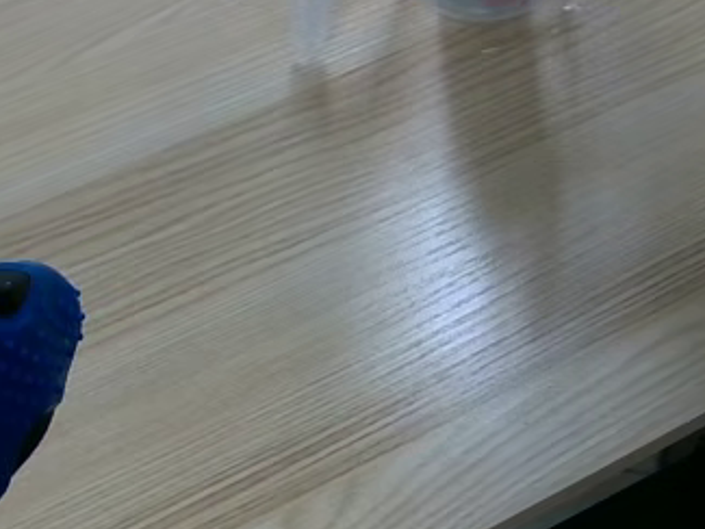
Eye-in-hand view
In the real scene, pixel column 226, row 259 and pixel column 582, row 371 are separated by 13.8 centimeters, point to point.
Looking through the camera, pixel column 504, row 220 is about 32.5 centimeters away.
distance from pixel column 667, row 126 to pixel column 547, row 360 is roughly 11.7 centimeters
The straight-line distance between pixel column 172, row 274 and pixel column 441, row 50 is 15.4 centimeters.
